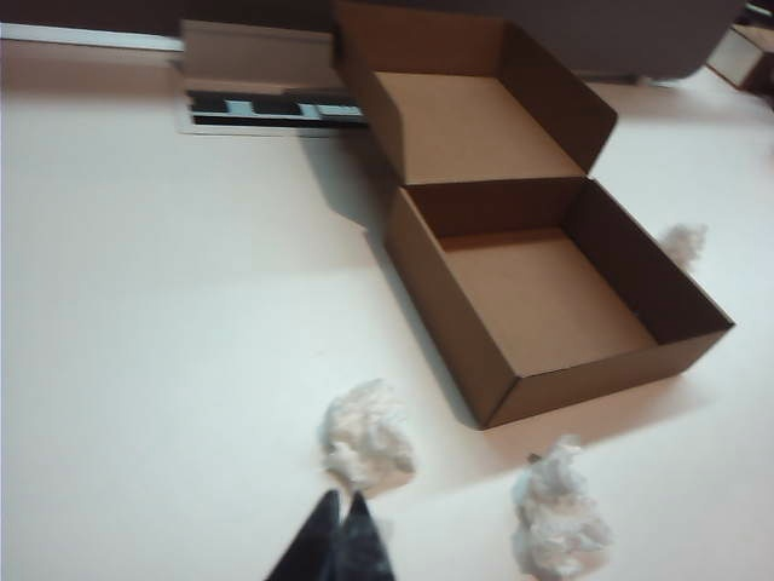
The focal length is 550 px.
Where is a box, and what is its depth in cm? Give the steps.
Pixel: (552, 303)
Edge pixels: (389, 250), (609, 134)
Size in the image = √((609 - 389)² + (250 - 134)²) = 249 px
Real size ≈ 22.7 cm
Depth = focal length × real size / size in the image = 550 × 22.7 / 249 = 50.1 cm
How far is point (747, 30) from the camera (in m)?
1.012
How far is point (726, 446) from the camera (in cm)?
41.1
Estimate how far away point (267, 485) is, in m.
0.306
